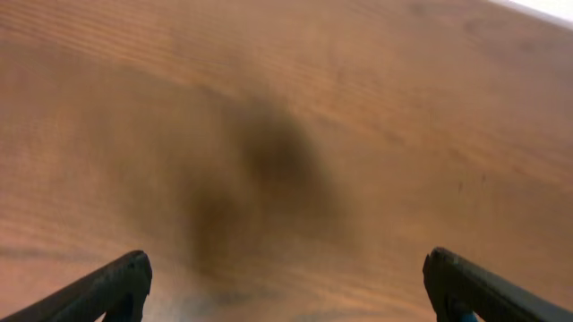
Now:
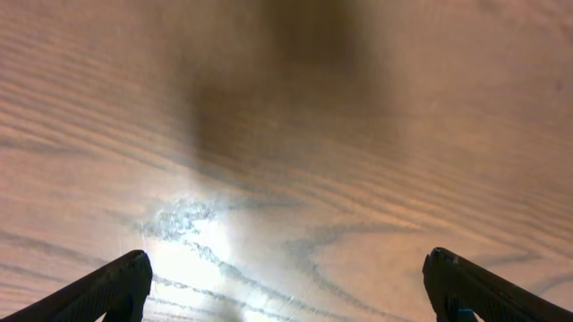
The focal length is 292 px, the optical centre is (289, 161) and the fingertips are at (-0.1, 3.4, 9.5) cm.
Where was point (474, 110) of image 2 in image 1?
[405, 207]
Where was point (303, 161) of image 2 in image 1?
[278, 255]
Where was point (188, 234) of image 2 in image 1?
out of view
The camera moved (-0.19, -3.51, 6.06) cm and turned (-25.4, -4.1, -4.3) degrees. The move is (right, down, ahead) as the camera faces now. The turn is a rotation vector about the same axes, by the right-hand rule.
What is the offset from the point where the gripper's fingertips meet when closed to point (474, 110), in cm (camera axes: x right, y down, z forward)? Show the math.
In image 1: (405, 207)
Lens distortion: small
Without the rotation = (405, 207) rotated by (25.4, 4.1, 4.3) degrees = (434, 84)
Disparity in x = 434 - 474 = -40 px
Pixels from centre = 434 - 289 = 145 px
Depth = (focal length * move right - pixels from centre * move ahead) / disparity = (292 * (-0.19) - 145 * 6.06) / (-40) = (-55.48 - 878.7) / (-40) = -934.18 / (-40) = 23.4 cm
Right of the camera: about 15.0 cm
Down from the camera: about -4.2 cm
Offset = (right, down, depth) - fingertips = (15.0, -4.2, 23.4) - (-0.1, 3.4, 9.5) = (15.1, -7.6, 13.9) cm
Between the fingers? no
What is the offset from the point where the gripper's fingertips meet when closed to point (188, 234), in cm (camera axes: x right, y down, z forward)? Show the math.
In image 1: out of view, so can't triangulate
Depth: about 20.2 cm
Right of the camera = (x - centre x) * depth / focal length = (188 - 289) * 20.2 / 292 = -7.0 cm
Down from the camera = (y - centre y) * depth / focal length = (234 - 161) * 20.2 / 292 = 5.0 cm
Offset = (right, down, depth) - fingertips = (-7.0, 5.0, 20.2) - (-0.1, 3.4, 9.5) = (-6.9, 1.6, 10.7) cm
Between the fingers? no
